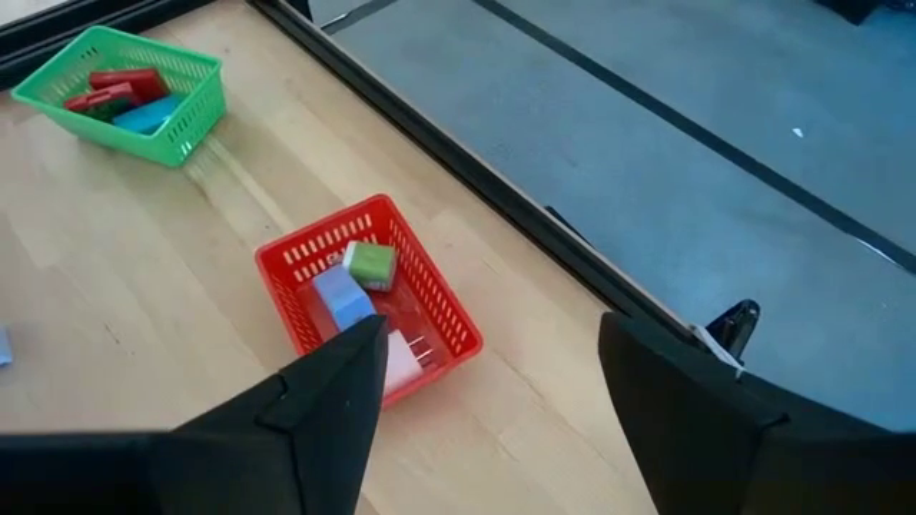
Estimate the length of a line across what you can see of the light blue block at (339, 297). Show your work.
True span ≈ 2.7 cm
Endpoints: (326, 305), (360, 286)
Span in the image = √((360 − 326)² + (305 − 286)²) = 39 px
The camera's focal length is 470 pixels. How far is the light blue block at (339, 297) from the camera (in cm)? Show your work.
Distance from the camera = focal length × true span / span in the image = 470 × 2.7 / 39 = 32.5 cm
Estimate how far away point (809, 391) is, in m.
1.222
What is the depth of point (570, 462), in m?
0.339
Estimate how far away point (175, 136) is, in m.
0.433
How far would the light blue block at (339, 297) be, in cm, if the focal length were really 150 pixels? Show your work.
Distance from the camera = focal length × true span / span in the image = 150 × 2.7 / 39 = 10.4 cm
